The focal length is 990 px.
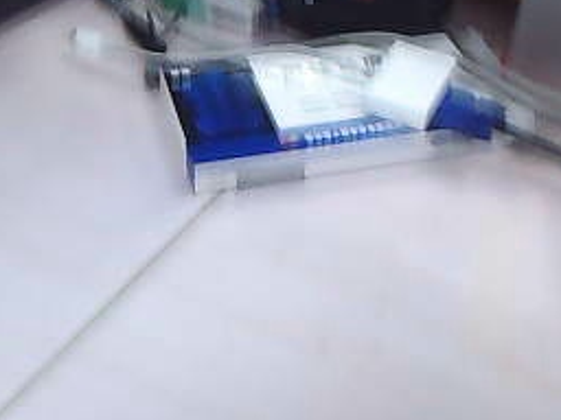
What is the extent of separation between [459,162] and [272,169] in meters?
0.11

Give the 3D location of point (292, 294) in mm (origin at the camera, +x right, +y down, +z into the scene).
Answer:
(6, 42, 498)

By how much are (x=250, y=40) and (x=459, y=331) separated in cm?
27.2

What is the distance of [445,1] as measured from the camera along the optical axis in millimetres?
644

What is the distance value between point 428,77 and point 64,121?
0.713 ft

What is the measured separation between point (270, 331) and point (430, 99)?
0.17 meters

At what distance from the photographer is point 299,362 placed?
464 millimetres

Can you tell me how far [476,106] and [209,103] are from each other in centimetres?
15.2

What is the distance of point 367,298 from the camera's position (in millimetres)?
498

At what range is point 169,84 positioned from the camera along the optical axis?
0.59 m

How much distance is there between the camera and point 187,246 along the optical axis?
521 mm

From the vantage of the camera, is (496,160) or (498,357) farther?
(496,160)

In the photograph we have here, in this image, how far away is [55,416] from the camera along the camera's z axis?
17.04 inches

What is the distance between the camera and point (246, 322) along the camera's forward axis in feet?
1.58

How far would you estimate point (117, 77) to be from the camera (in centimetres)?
63.6

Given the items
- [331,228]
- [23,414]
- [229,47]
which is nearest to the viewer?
[23,414]

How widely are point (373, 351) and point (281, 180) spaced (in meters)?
0.13

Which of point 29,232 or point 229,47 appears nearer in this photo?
point 29,232

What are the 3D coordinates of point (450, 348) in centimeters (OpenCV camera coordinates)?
(8.1, 6.6, 47.5)

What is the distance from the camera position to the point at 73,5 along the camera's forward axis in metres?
0.70

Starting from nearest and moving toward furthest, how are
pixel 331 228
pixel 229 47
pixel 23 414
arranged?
pixel 23 414 → pixel 331 228 → pixel 229 47

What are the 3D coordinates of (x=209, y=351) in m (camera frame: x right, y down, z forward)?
(-0.034, 0.067, 0.466)

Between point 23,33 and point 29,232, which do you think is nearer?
point 29,232
